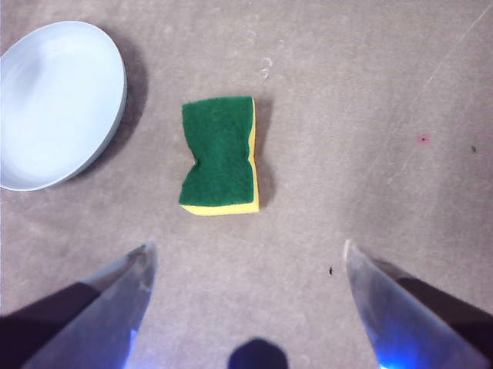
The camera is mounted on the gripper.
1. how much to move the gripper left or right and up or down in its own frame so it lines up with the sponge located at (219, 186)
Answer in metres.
Left by 0.028 metres, down by 0.035 metres
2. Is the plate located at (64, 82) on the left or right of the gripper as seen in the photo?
Left
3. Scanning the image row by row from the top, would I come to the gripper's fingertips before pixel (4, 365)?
Yes
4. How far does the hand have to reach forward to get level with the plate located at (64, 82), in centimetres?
31.2 centimetres
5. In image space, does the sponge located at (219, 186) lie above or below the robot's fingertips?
Above
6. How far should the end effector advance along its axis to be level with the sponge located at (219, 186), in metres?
0.166 metres
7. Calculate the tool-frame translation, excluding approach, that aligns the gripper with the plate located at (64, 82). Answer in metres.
Left by 0.216 metres, up by 0.036 metres
